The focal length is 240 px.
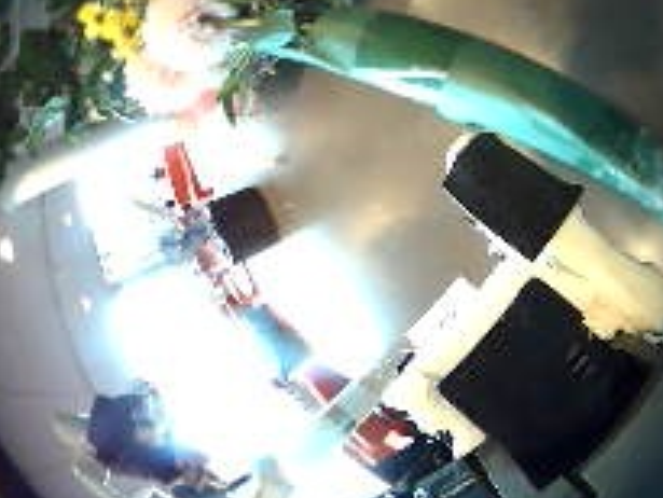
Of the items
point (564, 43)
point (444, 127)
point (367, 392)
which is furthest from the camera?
point (367, 392)

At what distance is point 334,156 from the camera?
22.8 centimetres

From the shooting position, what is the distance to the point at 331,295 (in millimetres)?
380

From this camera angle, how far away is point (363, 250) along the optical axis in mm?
266

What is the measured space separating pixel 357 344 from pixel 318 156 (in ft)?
1.006

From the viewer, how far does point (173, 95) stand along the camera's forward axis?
161 mm

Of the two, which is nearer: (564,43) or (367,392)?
(564,43)

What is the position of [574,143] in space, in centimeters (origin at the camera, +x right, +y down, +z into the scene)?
(9.3, -3.6, 5.8)

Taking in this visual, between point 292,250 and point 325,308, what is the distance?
113mm

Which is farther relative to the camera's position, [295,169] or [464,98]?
[295,169]

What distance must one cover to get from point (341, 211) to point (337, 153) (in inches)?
2.57

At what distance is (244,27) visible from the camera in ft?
0.370

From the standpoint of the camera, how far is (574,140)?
0.057 m

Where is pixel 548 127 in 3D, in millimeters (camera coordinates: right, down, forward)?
(83, -43, 62)

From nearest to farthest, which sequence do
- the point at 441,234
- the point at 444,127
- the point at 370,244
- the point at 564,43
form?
the point at 564,43 < the point at 444,127 < the point at 441,234 < the point at 370,244

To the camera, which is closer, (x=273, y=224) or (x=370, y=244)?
(x=370, y=244)

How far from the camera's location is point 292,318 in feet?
1.961

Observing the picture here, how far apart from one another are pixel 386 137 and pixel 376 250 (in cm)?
11.7

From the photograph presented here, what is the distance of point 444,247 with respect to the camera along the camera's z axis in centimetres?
18.4

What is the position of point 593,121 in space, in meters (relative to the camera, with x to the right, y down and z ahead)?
(0.096, -0.042, 0.048)

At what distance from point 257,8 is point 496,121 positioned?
0.161 meters

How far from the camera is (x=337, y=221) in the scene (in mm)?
275

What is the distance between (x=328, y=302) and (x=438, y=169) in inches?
11.67
